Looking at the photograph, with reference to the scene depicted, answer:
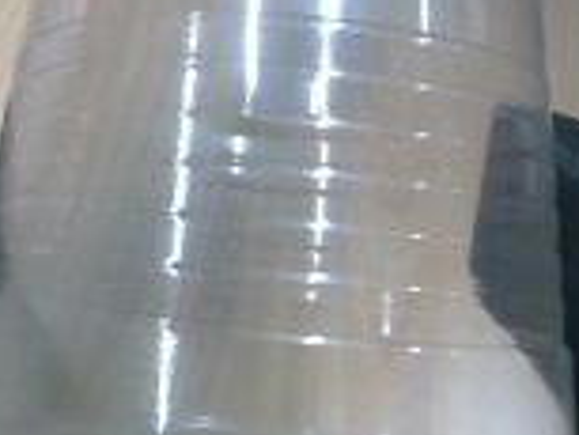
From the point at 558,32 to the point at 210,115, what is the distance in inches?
10.25

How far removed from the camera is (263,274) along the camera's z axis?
77 mm

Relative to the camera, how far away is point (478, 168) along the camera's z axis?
3.20 inches

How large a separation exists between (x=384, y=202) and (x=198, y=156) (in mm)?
18

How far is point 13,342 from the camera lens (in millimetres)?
80

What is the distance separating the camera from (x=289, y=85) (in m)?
0.08

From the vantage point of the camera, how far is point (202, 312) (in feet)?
0.25

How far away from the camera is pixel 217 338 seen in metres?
0.08

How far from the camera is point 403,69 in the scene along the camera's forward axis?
80 millimetres

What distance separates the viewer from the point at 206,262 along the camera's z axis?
3.01 inches

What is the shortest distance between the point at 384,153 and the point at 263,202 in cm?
1.2

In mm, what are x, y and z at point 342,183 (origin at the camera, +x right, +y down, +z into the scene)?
(5, -3, 78)

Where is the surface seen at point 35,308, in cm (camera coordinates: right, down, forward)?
(-2.5, 0.9, 8.0)

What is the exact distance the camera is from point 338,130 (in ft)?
0.26

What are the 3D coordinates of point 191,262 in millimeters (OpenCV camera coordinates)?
(-9, 4, 76)
